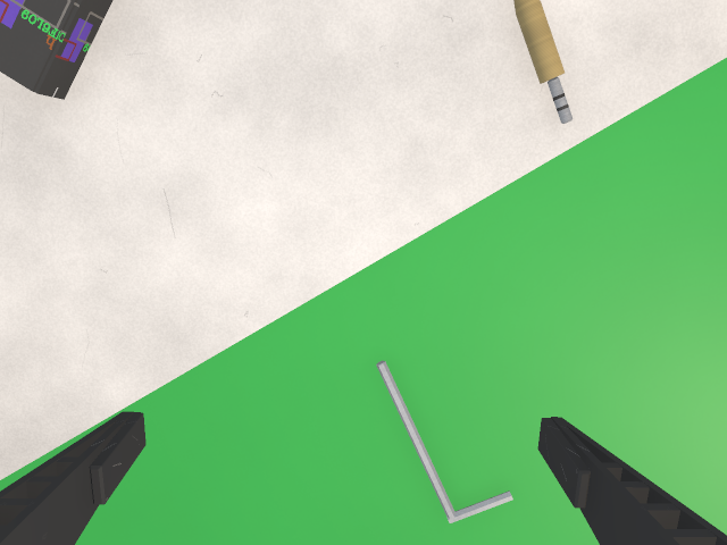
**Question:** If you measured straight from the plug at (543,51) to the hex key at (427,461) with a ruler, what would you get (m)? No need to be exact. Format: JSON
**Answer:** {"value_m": 0.14}

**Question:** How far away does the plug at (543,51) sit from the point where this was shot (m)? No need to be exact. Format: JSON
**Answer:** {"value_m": 0.15}

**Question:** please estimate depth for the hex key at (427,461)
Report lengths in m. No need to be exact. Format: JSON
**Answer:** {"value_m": 0.18}

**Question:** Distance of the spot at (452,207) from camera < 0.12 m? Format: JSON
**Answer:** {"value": false}

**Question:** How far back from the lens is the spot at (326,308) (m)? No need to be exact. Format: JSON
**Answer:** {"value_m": 0.18}

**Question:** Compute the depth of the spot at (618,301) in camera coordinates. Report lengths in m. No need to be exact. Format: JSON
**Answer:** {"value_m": 0.18}

